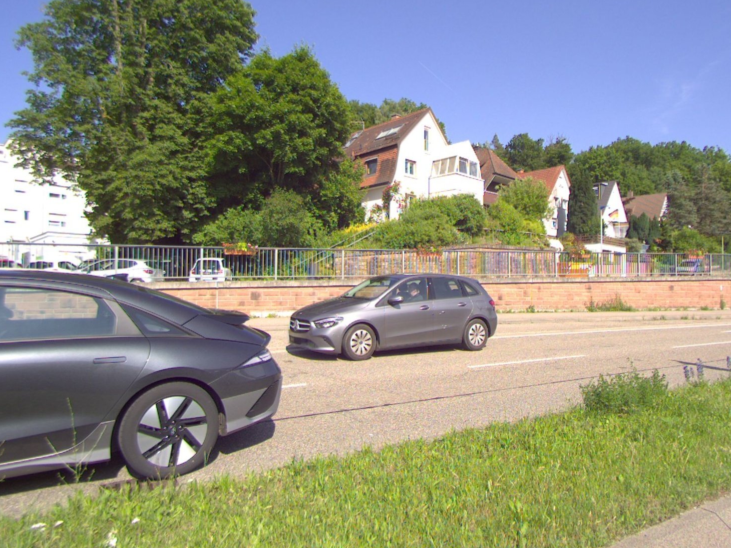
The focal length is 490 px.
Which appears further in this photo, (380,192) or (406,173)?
(406,173)

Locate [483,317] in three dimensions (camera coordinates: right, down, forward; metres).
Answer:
(2.45, 0.88, 10.21)

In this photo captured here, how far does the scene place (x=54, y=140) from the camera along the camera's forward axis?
1090 inches

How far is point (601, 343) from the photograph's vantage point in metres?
10.8

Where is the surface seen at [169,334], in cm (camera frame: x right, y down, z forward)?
(-148, 44, 373)

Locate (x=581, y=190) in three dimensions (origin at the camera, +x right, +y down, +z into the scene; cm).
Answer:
(2680, -1000, 6080)

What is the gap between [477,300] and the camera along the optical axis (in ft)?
33.5

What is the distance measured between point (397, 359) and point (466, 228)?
63.4ft

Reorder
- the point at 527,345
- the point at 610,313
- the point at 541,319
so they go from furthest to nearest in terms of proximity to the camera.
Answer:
1. the point at 610,313
2. the point at 541,319
3. the point at 527,345

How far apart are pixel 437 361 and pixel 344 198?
22.6m

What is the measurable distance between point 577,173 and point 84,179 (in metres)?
54.3

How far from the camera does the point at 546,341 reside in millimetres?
11062

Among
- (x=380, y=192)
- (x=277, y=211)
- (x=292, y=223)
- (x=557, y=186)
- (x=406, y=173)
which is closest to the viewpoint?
(x=277, y=211)

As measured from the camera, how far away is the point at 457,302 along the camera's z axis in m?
9.90

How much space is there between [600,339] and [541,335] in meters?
1.34

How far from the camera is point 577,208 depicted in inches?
2337

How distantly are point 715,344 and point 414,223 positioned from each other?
15.6 m

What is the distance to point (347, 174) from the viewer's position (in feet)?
105

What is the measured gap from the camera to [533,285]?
1955 centimetres

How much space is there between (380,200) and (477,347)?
19998 millimetres

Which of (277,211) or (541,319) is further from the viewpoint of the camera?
(277,211)

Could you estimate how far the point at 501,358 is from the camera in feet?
28.6

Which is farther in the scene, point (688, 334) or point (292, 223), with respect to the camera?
point (292, 223)
